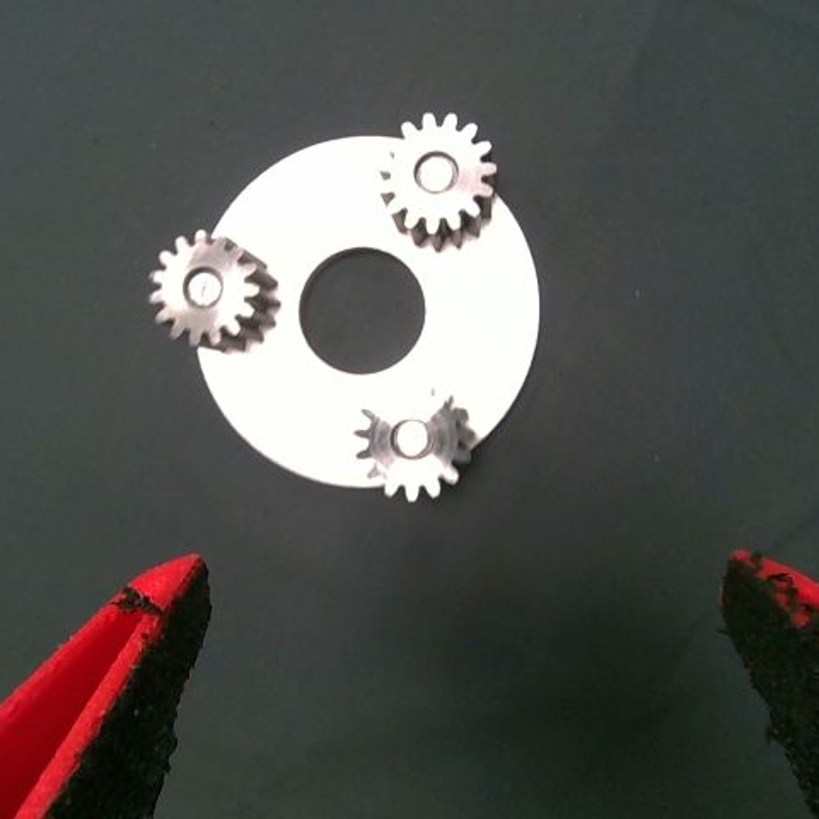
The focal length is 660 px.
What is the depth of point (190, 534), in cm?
26.2
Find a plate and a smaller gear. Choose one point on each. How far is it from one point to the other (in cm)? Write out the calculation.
Plate: at (493, 365), depth ≈ 24.4 cm
Smaller gear: at (412, 449), depth ≈ 24.7 cm
Offset across the image ≈ 4.4 cm
Depth offset = 24.7 − 24.4 = 0.3 cm
Distance = √(offset across the image² + depth offset²) = √(4.4² + 0.3²) = 4.4 cm
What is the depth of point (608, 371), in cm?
24.8
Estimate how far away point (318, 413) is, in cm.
25.0
